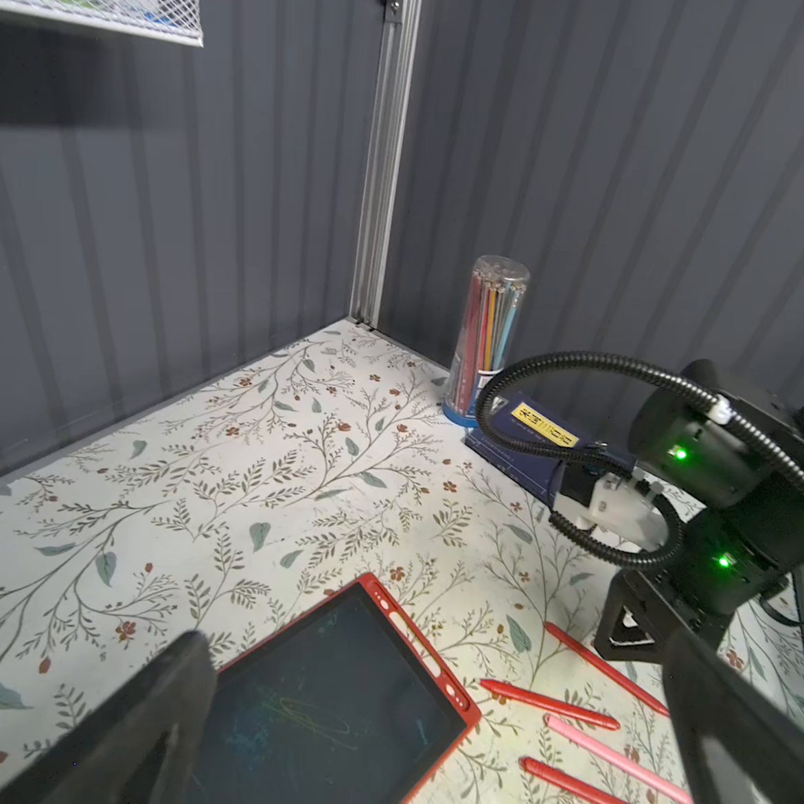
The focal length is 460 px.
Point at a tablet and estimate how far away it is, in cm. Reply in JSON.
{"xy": [340, 708], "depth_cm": 33.0}
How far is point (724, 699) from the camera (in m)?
0.076
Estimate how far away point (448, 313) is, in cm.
77.2
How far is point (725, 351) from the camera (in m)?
0.585
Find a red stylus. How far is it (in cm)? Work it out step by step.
Pixel: (496, 688)
Edges: (479, 682), (620, 726)
Size in pixels = sqrt((620 - 479)**2 + (726 - 682)**2) = 148 px
Physical size ~ 11.5 cm
Distance from the camera = focal length * physical size / size in pixels = 460 * 11.5 / 148 = 35.7 cm
